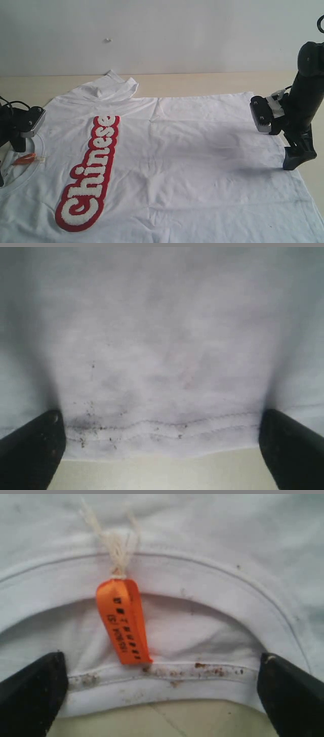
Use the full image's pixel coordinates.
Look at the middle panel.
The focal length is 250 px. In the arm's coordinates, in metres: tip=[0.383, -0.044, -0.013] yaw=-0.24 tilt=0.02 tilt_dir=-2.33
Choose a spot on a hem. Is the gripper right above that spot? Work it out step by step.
Hem: at (162, 429)
Going straight down, the gripper lands at: (164, 429)
Offset right in the picture ~ -0.001 m
Offset up in the picture ~ -0.001 m
Picture right, in the arm's axes = (cos(yaw), sin(yaw)) = (cos(-0.24), sin(-0.24)) = (0.971, -0.238)
Picture up, in the arm's axes = (-sin(yaw), cos(yaw)) = (0.238, 0.971)
Move = offset right * picture right + offset up * picture up = -0.001 * (0.971, -0.238) + (-0.001) * (0.238, 0.971) = (-0.001, -0.001) m
New position = tip + move = (0.383, -0.044) + (-0.001, -0.001) = (0.382, -0.045) m
Distance to move = sqrt((-0.001)**2 + (-0.001)**2) = 0.001 m
Lined up (within 0.02 m)? 0.001 < 0.02, so yes
